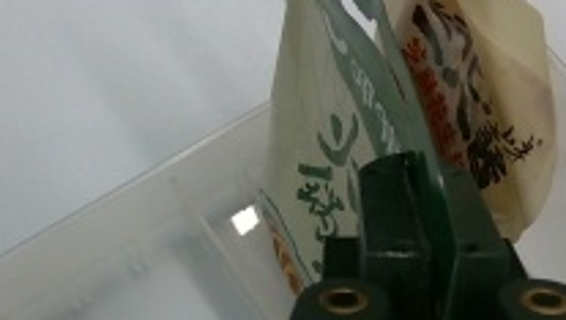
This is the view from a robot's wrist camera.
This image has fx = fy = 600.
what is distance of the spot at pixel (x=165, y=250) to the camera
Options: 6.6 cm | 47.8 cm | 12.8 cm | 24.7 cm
24.7 cm
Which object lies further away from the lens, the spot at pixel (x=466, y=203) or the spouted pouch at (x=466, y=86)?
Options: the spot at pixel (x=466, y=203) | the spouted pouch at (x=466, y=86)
the spouted pouch at (x=466, y=86)
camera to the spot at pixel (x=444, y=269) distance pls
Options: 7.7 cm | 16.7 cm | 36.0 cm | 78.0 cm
7.7 cm
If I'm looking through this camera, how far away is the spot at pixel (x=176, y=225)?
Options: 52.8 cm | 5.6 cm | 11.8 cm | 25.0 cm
25.0 cm
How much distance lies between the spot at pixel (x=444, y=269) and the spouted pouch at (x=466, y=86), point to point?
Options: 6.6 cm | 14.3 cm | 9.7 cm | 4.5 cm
4.5 cm
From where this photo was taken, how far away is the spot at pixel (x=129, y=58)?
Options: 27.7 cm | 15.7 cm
27.7 cm
